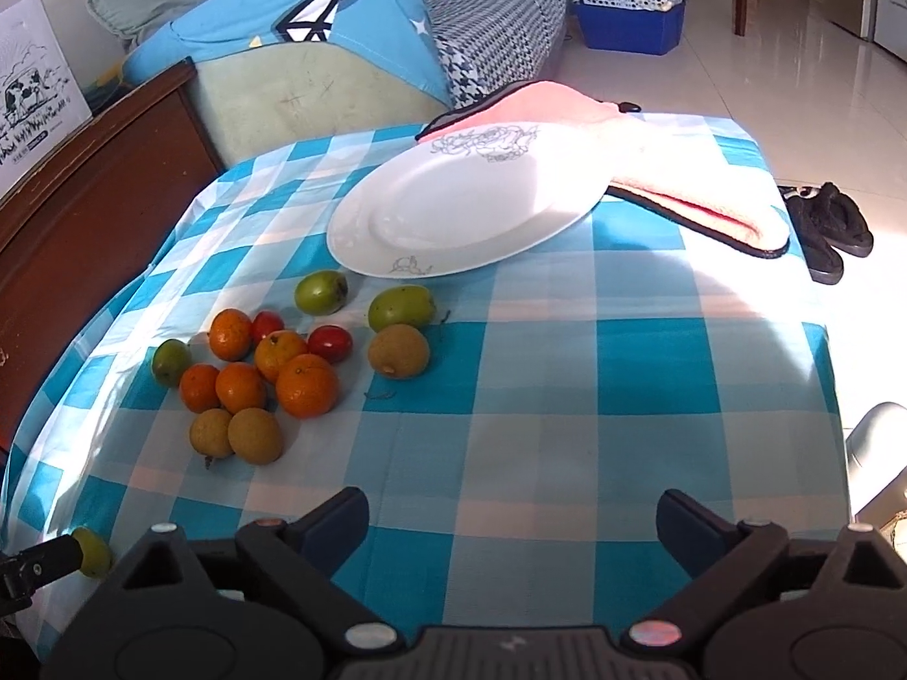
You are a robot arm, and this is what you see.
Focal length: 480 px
Which is further off, the brown round fruit at 397,352 or the pink towel?
=> the pink towel
Please tell me whether the green fruit at 397,306 or the white plate is farther from the camera.
=> the white plate
Planning a pinch grasp: is the brown round fruit at 397,352 narrower than the 0.02 m finger gap? True or false?
=> false
If you stretched a string from the brown round fruit at 397,352 straight to the green fruit at 397,306, how long would it be?
=> 0.029 m
Based on this photo, what's the distance between the pink towel at 657,171 and the white plate at 480,194?
=> 0.124 m
